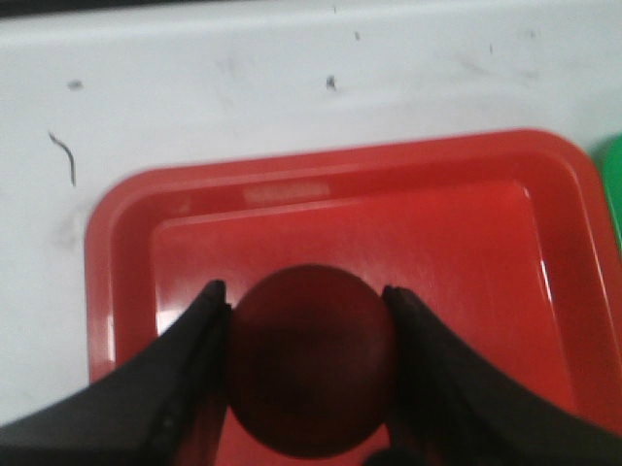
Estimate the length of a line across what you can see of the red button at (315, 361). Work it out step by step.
Actual size: about 3.6 cm
Edges: (224, 361), (395, 361)
Size in pixels = 395 - 224 = 171 px
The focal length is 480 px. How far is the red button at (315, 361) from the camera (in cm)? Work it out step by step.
Depth = focal length * actual size / size in pixels = 480 * 3.6 / 171 = 10.1 cm
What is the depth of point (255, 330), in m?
0.100
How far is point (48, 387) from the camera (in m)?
0.244
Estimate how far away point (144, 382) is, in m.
0.074
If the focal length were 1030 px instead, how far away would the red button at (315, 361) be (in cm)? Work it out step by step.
Depth = focal length * actual size / size in pixels = 1030 * 3.6 / 171 = 21.7 cm
